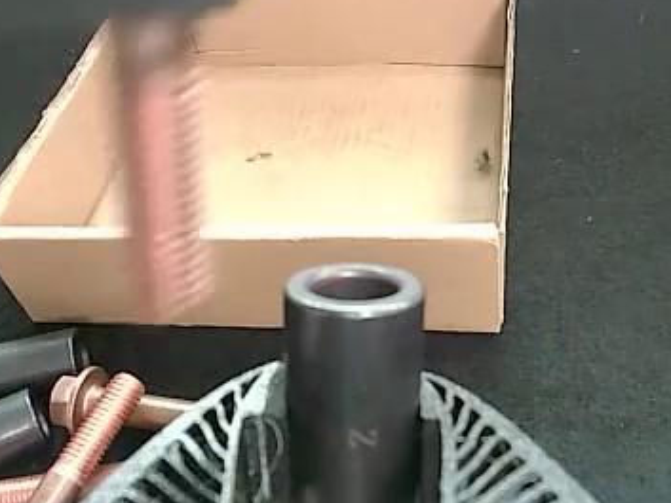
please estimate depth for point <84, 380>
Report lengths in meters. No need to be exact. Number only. 0.26
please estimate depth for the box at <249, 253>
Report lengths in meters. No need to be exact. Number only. 0.25
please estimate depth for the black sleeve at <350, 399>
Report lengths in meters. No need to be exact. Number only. 0.11
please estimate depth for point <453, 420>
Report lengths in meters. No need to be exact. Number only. 0.12
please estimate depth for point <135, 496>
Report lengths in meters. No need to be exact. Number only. 0.10
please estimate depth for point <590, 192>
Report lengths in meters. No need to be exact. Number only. 0.31
